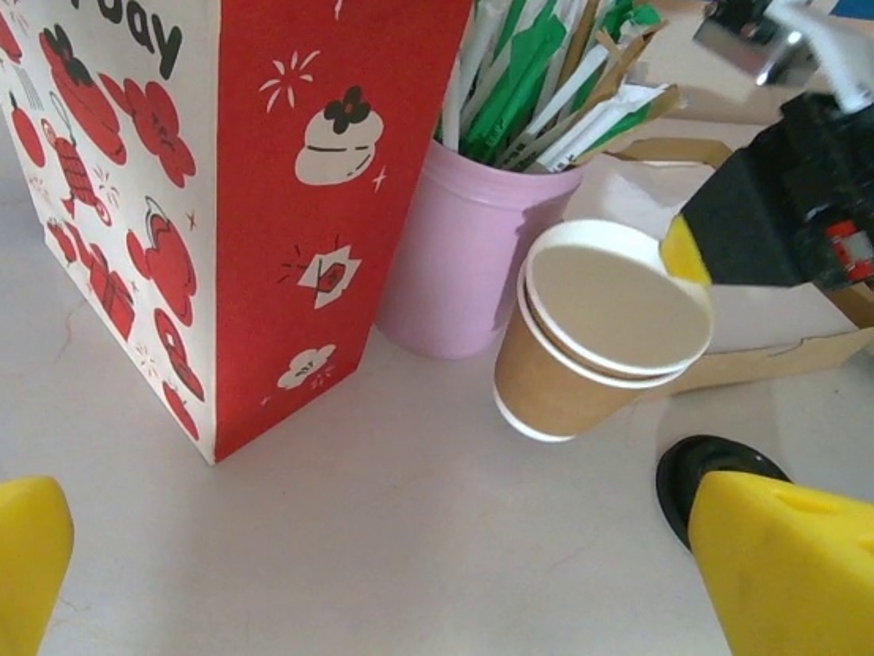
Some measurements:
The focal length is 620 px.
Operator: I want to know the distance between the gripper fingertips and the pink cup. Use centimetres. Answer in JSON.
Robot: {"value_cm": 25.1}
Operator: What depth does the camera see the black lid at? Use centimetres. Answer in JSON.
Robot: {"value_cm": 38.3}
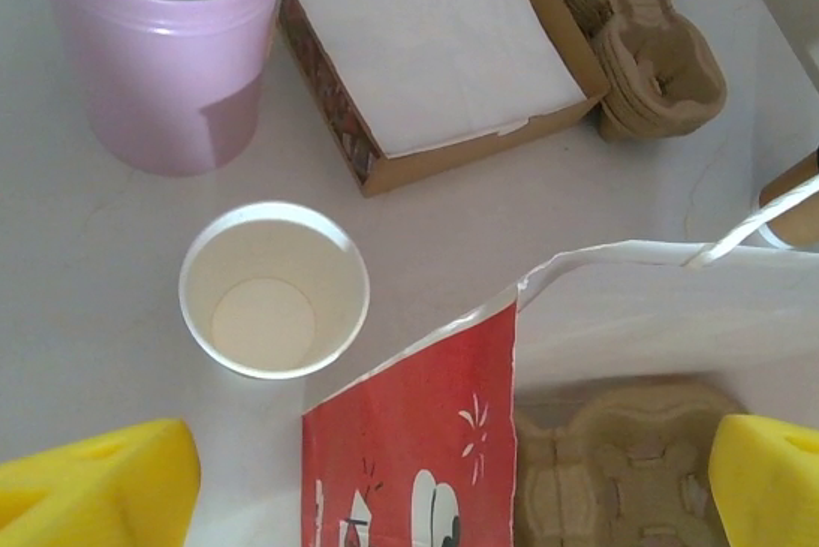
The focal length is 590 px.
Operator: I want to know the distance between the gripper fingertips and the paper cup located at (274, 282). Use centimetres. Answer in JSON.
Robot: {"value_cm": 29.8}
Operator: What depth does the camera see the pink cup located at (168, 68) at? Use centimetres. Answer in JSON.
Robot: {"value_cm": 28.3}
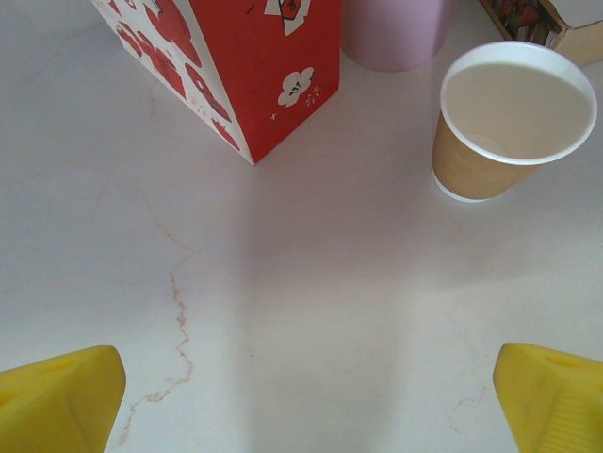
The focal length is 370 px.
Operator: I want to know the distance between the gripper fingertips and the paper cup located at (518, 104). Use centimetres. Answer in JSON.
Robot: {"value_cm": 25.2}
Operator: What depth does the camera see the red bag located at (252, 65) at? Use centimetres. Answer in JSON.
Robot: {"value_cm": 23.3}
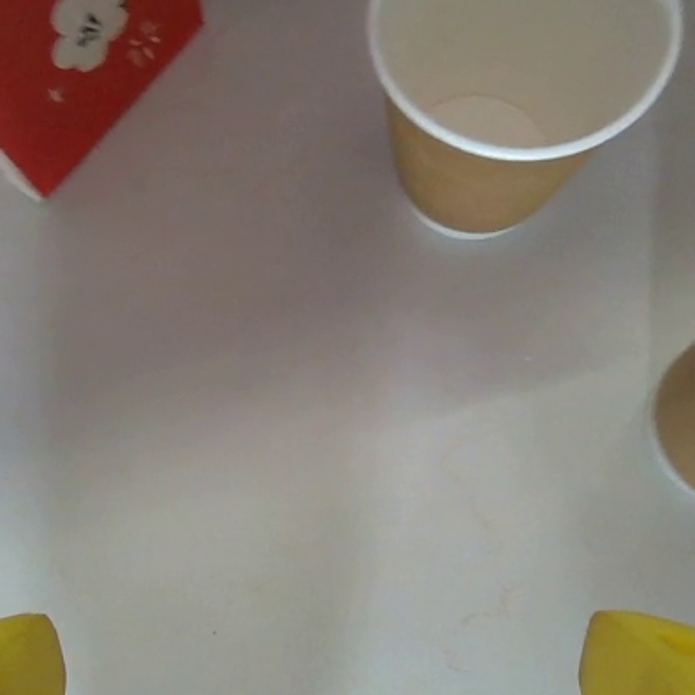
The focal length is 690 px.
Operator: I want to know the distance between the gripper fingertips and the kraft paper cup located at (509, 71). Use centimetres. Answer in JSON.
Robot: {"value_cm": 24.6}
